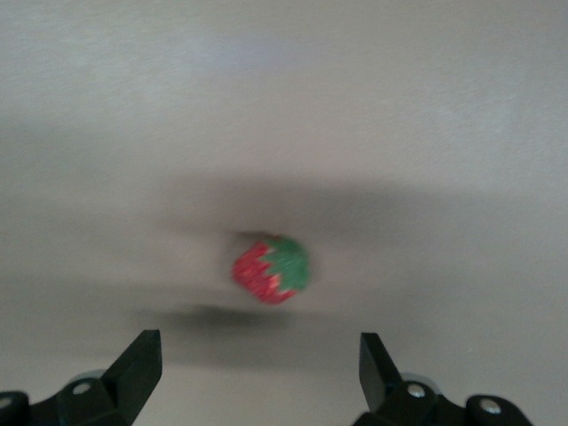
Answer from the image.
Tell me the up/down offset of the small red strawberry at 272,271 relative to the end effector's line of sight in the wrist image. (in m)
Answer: 0.033 m up.
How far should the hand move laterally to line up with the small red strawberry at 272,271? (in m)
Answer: 0.005 m to the right.
